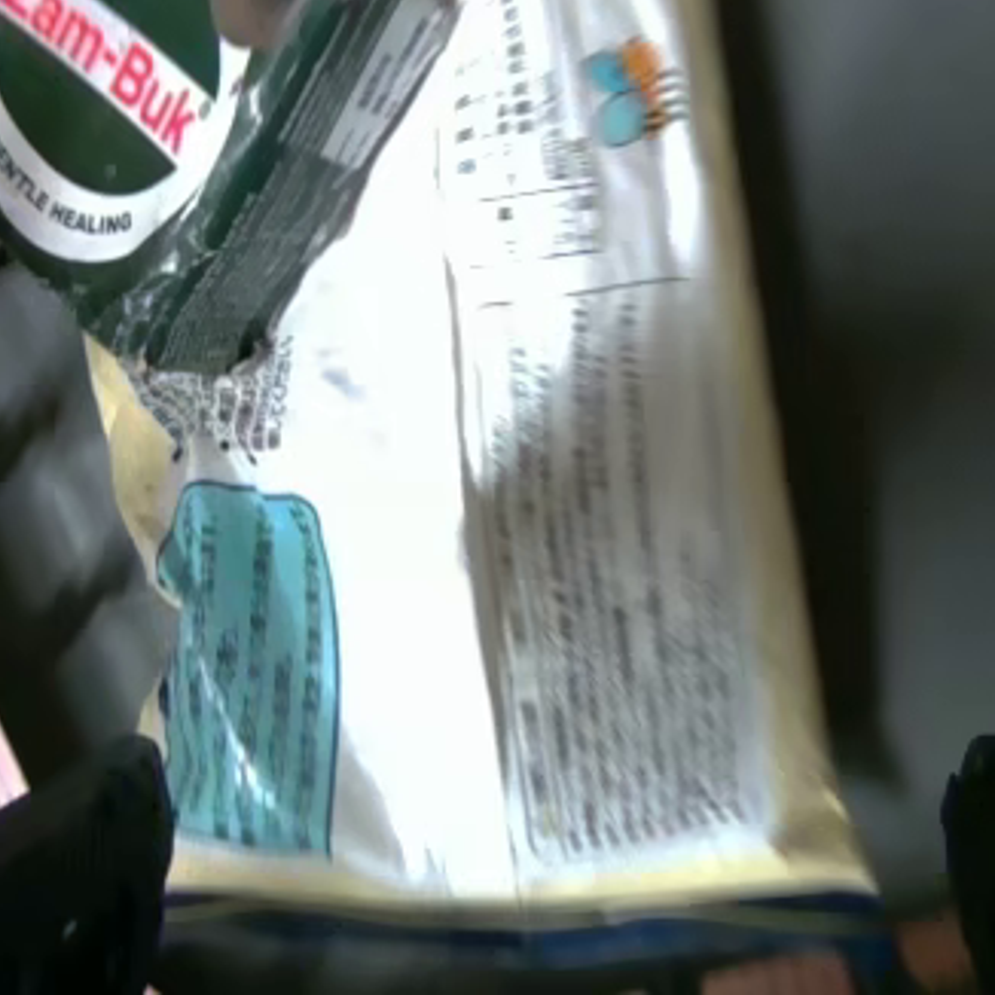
In this image, the green packet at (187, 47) sits on the gripper's left.
In tool coordinates, the vertical delta from the gripper's pointing axis to the green packet is 6.3 centimeters up.
Projected onto the approach axis, the distance from the fingertips to the green packet comes to 6.4 centimeters.
